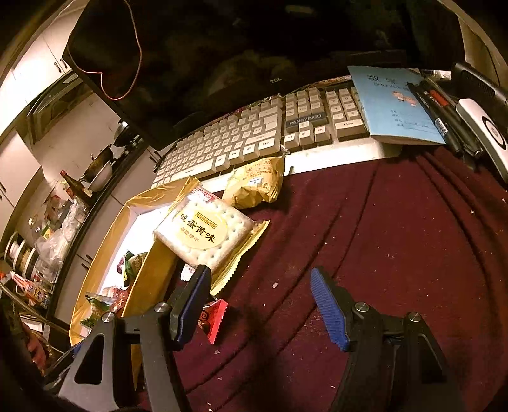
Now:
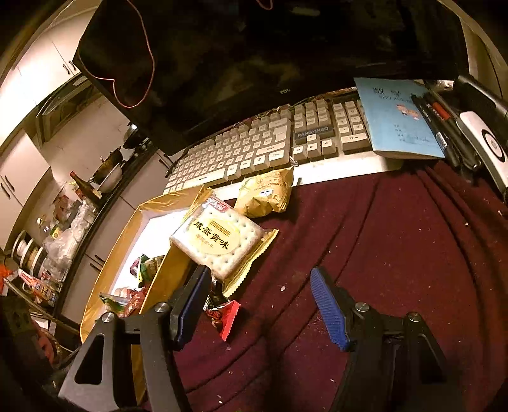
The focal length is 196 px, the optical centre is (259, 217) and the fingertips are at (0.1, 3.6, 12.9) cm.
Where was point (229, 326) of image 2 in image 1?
[217, 327]
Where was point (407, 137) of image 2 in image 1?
[405, 122]
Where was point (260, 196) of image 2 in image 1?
[249, 185]
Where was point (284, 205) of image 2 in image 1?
[274, 194]
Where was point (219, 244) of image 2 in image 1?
[204, 237]
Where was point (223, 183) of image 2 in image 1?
[211, 175]
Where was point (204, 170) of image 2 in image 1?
[192, 162]
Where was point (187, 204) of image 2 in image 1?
[174, 198]
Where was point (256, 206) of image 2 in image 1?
[245, 195]
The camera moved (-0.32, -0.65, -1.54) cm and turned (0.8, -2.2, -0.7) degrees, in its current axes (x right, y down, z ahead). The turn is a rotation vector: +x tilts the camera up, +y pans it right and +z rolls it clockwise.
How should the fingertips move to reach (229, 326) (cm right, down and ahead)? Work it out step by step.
Match in image 1: (217, 327)
Lens distortion: too large to triangulate
Depth by eye ≈ 14.6 cm
Right of the camera ≈ -2.5 cm
Down from the camera ≈ 9.2 cm
Offset = (right, down, depth) - fingertips = (-2.5, 9.2, 14.6) - (0.1, 3.6, 12.9) = (-2.6, 5.6, 1.7) cm
Between the fingers? no
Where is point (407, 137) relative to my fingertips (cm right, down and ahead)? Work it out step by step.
Match in image 1: (405, 122)
Lens distortion: too large to triangulate
Depth by eye ≈ 14.9 cm
Right of the camera ≈ 15.6 cm
Down from the camera ≈ -8.5 cm
Offset = (right, down, depth) - fingertips = (15.6, -8.5, 14.9) - (0.1, 3.6, 12.9) = (15.5, -12.1, 2.0) cm
Between the fingers? no
